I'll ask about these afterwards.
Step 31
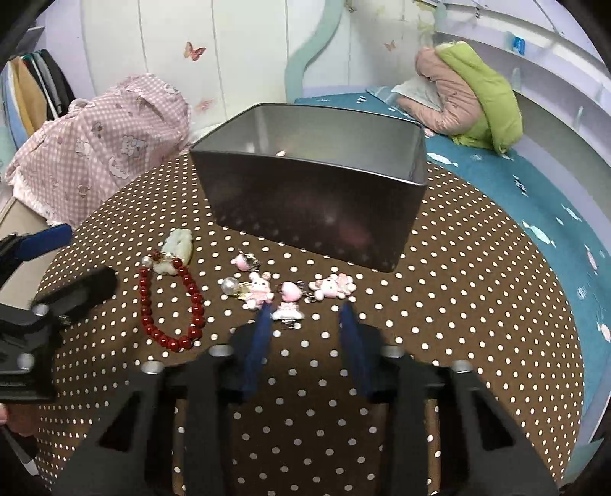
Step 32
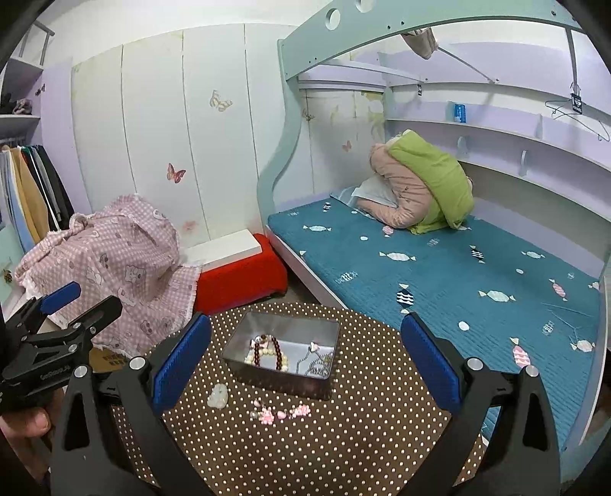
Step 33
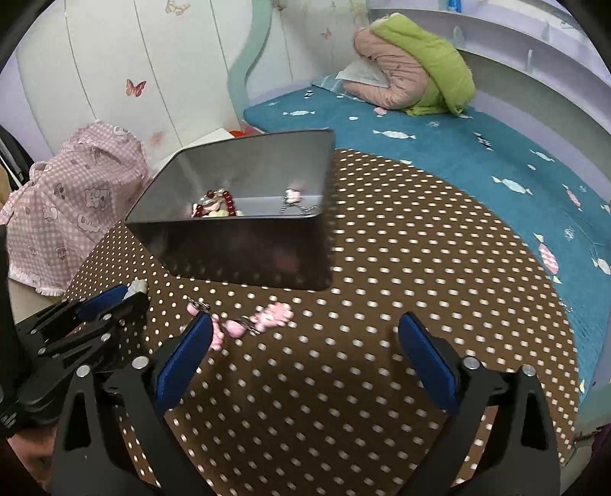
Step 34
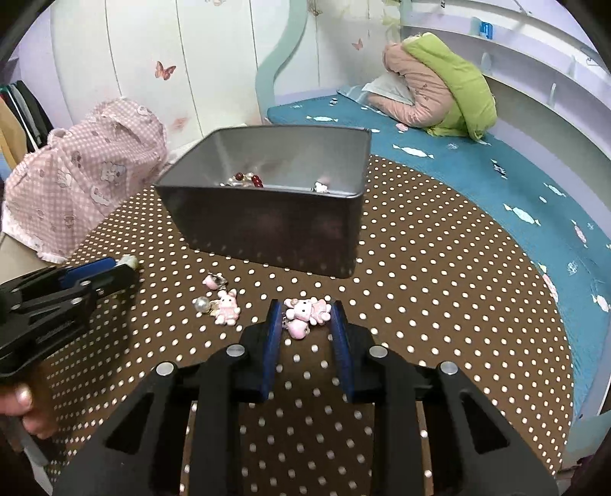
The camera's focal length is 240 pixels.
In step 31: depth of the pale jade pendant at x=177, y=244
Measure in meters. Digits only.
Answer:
0.161
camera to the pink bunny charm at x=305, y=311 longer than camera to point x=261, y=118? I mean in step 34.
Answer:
No
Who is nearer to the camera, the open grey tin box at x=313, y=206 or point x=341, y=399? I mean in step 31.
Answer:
point x=341, y=399
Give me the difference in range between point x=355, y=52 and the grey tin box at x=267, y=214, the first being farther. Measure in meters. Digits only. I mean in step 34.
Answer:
1.027
